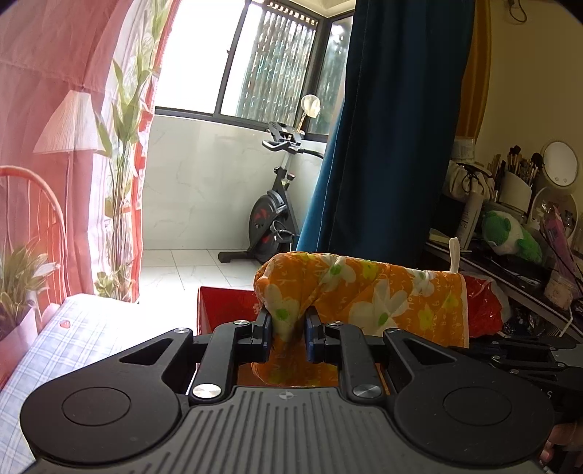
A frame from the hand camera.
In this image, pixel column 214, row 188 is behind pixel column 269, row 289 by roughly 185.1 cm.
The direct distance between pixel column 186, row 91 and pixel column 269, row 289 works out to 209.1 cm.
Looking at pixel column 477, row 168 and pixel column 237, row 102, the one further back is pixel column 237, row 102.
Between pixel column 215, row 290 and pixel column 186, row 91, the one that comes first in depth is pixel column 215, row 290.
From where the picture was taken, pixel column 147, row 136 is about 82.0 cm away.
